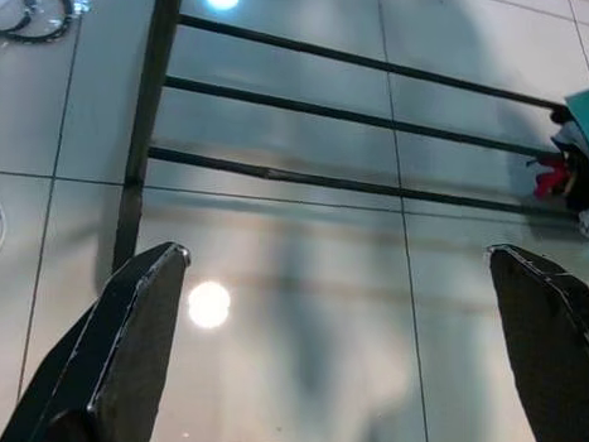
Given the spot at 97,125 and the spot at 529,291, return the one closer to the camera. the spot at 529,291
The spot at 531,215 vs the spot at 196,149: is the first one nearer the camera? no
Tell me the distance between the camera and the spot at 262,203. Roughly is fine. 76cm
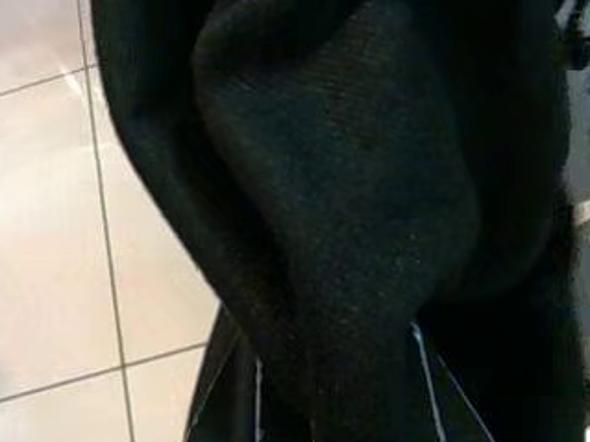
The spot at 537,398 vs the spot at 356,45: is the first one nearer the camera? no
Tell me the distance between the camera and the spot at 491,2. Roughly is fine. 8cm
